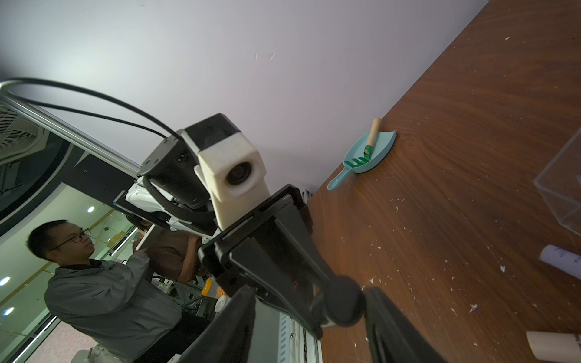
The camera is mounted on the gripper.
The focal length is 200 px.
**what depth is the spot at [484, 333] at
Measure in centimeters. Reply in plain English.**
In this image, the depth of the spot at [484, 333] is roughly 20.6 centimetres.

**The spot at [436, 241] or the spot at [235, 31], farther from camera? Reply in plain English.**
Between the spot at [436, 241] and the spot at [235, 31], the greater distance from the camera belongs to the spot at [235, 31].

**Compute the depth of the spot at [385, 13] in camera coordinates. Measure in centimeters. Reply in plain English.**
The estimated depth of the spot at [385, 13] from the camera is 51.9 centimetres.

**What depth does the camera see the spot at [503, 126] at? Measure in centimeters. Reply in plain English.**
The estimated depth of the spot at [503, 126] from the camera is 30.7 centimetres.

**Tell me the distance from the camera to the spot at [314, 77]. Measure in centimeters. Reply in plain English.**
The spot at [314, 77] has a depth from the camera of 57.5 centimetres.

